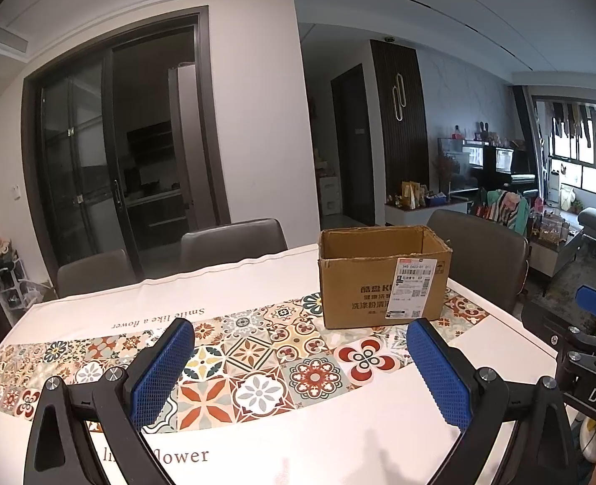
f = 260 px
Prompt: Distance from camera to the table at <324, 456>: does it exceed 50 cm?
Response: no

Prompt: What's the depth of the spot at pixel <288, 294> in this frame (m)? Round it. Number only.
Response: 0.61

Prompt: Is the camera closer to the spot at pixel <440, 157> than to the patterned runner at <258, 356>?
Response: no

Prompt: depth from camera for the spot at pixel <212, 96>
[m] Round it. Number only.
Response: 1.33

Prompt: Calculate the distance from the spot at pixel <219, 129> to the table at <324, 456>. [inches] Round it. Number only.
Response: 63

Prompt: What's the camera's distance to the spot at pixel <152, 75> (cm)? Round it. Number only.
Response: 247

